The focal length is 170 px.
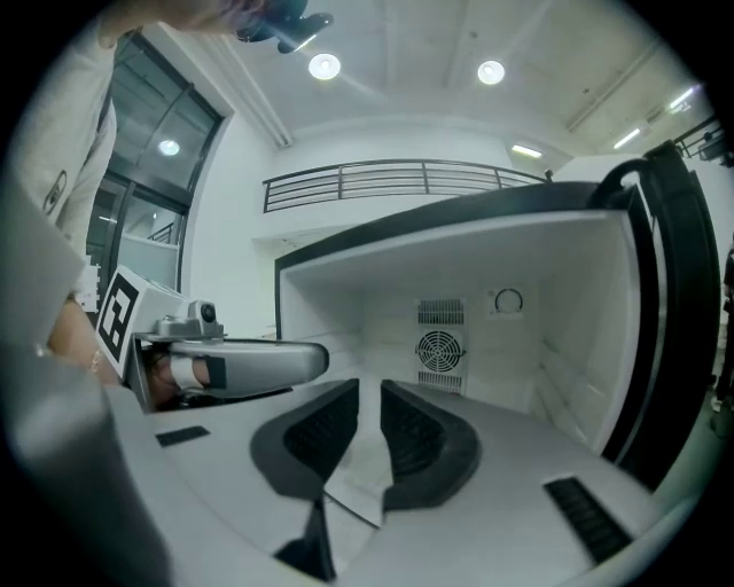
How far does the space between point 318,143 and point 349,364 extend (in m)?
4.40

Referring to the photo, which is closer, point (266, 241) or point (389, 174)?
point (389, 174)

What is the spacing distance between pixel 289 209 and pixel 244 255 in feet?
3.71

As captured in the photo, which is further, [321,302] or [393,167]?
[393,167]

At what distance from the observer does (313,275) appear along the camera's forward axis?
24.5 cm

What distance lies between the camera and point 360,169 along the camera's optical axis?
279.6 cm

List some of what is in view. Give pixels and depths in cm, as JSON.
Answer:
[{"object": "round fan grille", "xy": [439, 349], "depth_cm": 30.1}]

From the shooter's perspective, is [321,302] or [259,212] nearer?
[321,302]

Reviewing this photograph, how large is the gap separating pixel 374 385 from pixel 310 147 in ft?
14.61

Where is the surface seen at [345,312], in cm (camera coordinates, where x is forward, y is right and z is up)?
(35.7, -5.3, -3.9)

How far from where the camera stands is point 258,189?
2747 mm

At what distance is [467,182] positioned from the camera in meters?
2.65

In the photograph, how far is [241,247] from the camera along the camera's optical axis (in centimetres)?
247.8

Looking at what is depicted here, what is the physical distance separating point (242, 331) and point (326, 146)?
13.098 ft

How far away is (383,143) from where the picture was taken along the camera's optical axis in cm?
280.7

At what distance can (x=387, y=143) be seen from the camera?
9.192 feet

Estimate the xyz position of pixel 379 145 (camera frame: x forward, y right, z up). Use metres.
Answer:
(2.812, 0.162, 2.994)

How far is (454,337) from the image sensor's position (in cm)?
28.8
